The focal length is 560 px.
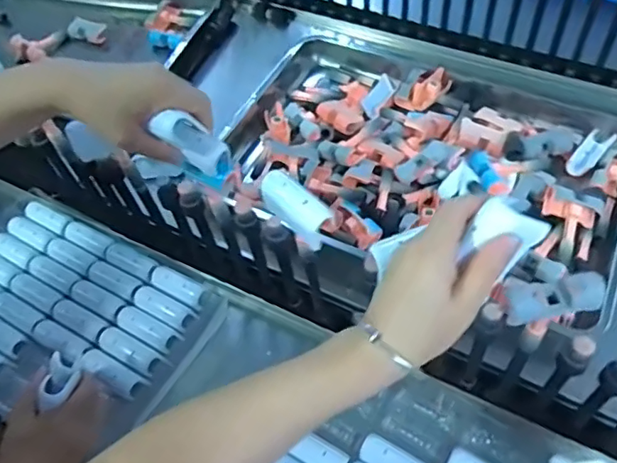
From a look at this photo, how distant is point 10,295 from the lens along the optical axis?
2.357ft

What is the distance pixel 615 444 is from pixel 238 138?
0.642 meters

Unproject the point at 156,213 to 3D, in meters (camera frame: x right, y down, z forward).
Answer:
(-0.195, -0.023, 0.726)

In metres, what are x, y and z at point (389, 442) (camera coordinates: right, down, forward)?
(0.085, 0.220, 0.584)

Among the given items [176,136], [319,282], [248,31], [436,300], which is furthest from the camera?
[248,31]

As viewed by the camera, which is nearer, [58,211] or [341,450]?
[341,450]

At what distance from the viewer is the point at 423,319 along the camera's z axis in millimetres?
346

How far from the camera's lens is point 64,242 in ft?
2.500

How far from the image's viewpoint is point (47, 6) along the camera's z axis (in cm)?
120.6

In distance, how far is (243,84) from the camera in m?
1.202

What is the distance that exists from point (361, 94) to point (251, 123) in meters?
0.187

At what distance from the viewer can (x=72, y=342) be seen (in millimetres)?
669

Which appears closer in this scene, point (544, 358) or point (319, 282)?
point (544, 358)

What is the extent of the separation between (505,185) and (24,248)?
0.660 metres

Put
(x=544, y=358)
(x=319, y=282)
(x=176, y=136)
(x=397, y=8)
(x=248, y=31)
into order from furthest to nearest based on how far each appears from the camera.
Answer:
(x=248, y=31) → (x=397, y=8) → (x=319, y=282) → (x=544, y=358) → (x=176, y=136)

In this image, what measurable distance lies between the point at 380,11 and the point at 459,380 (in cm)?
70.7

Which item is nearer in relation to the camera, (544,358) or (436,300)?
(436,300)

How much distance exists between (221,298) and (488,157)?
0.425m

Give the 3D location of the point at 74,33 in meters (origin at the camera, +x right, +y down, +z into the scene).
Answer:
(-0.449, -0.381, 1.092)

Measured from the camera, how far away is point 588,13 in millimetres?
847

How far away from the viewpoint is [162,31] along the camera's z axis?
3.567ft

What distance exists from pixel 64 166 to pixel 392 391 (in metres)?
0.514

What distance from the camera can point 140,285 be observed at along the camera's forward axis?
70.5cm
